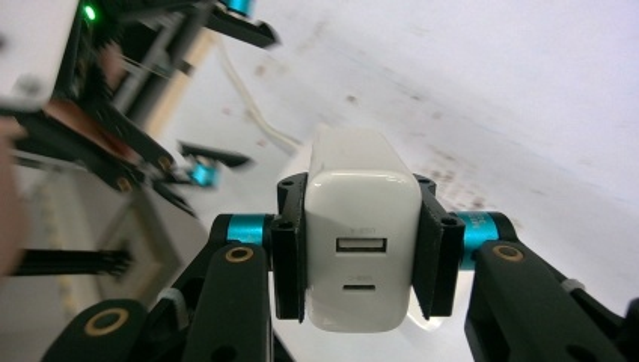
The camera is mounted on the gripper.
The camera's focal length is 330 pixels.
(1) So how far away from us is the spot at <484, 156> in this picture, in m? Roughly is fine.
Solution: approximately 0.29 meters
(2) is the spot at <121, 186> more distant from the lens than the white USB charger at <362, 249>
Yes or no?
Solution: yes
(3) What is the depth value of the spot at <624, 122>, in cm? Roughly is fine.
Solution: approximately 24 centimeters
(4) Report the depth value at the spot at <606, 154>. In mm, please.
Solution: approximately 244 millimeters
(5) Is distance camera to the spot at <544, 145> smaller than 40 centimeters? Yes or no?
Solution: yes
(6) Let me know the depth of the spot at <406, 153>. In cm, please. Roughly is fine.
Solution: approximately 33 centimeters
